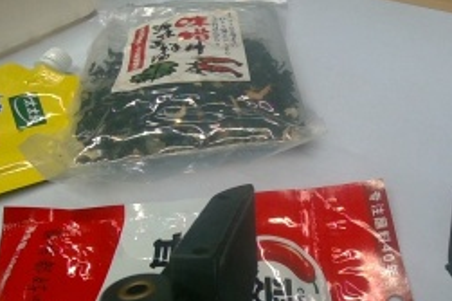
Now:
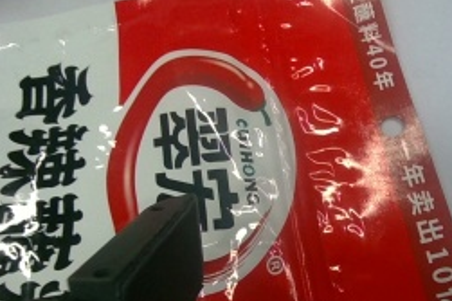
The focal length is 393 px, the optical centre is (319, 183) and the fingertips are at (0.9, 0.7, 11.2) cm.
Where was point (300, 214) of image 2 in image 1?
out of view
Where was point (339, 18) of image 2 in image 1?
[364, 225]
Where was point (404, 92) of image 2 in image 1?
[404, 280]
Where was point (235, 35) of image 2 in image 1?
[298, 228]
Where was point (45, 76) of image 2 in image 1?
[170, 240]
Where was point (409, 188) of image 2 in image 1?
out of view
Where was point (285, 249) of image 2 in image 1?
out of view
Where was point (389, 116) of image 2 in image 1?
[394, 295]
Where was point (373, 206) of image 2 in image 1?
out of view
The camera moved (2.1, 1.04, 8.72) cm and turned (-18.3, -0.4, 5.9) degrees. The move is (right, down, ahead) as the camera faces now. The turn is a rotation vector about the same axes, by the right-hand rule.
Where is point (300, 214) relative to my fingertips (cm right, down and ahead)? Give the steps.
In image 1: out of view, so can't triangulate
Depth by eye ≈ 12.8 cm
Right of the camera = (x − centre x) × depth ÷ focal length = (300 − 319) × 12.8 ÷ 393 = -0.6 cm
Down from the camera = (y − centre y) × depth ÷ focal length = (214 − 183) × 12.8 ÷ 393 = 1.0 cm
From the fingertips = (right, down, depth) − fingertips = (-0.6, 1.0, 12.8) − (0.9, 0.7, 11.2) = (-1.5, 0.3, 1.6) cm
Between the fingers? maybe
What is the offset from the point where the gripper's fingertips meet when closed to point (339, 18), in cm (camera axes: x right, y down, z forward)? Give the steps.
In image 1: (364, 225)
Lens distortion: small
Corrected for the turn = (364, 225) rotated by (18.3, 0.4, -5.9) degrees = (365, 93)
Shift in y = 93 − 18 = 75 px
Pixels from centre = 93 − 183 = -90 px
Depth = (focal length × move down − pixels from centre × move ahead) ÷ shift = (393 × 1.04 − (-90) × 8.72) ÷ 75 = (408.72 − (-784.8)) ÷ 75 = 1193.52 ÷ 75 = 15.9 cm
Right of the camera = (x − centre x) × depth ÷ focal length = (339 − 319) × 15.9 ÷ 393 = 0.8 cm
Down from the camera = (y − centre y) × depth ÷ focal length = (18 − 183) × 15.9 ÷ 393 = -6.7 cm
From the fingertips = (right, down, depth) − fingertips = (0.8, -6.7, 15.9) − (0.9, 0.7, 11.2) = (-0.1, -7.4, 4.7) cm
Between the fingers? no
